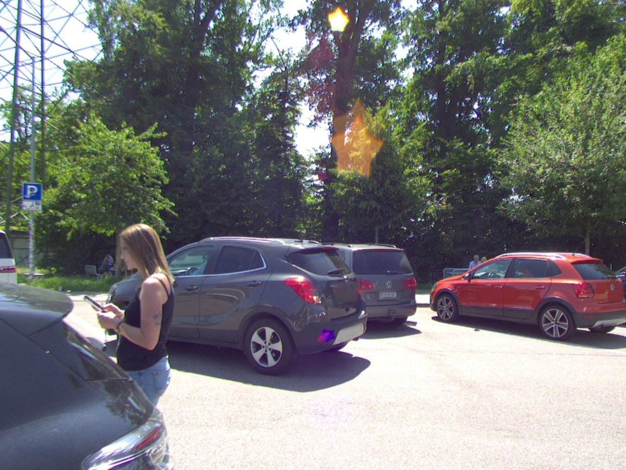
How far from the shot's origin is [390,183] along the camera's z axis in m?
18.0

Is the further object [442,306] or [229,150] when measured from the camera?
[229,150]

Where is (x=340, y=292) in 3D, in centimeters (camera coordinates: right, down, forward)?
(35, 70, 611)

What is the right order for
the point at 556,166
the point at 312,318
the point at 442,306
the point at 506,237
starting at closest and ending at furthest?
the point at 312,318 → the point at 442,306 → the point at 556,166 → the point at 506,237

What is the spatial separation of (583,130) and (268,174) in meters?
17.3

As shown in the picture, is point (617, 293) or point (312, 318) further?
point (617, 293)

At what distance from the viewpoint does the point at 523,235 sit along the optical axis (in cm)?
2364

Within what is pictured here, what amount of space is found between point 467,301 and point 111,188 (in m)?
14.1

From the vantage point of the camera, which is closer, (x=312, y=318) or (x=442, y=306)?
(x=312, y=318)

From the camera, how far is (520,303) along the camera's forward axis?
880cm

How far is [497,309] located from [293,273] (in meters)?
5.15

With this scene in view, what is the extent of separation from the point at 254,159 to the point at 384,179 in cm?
1277

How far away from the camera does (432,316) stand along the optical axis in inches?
425

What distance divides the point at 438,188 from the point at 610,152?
1335 cm

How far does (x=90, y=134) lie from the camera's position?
18.1 meters

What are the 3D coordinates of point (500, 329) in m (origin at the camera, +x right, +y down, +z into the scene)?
(3.61, 1.74, 9.10)

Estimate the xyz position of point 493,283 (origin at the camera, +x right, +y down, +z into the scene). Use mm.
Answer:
(3542, 910, 9283)

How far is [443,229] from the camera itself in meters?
25.0

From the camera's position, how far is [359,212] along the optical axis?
18848mm

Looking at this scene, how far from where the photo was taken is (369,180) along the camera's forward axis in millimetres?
17710

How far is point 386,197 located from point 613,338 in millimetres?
10749

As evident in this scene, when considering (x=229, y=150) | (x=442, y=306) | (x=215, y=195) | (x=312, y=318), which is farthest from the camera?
(x=229, y=150)

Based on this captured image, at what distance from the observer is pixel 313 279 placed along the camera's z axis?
5.78 m
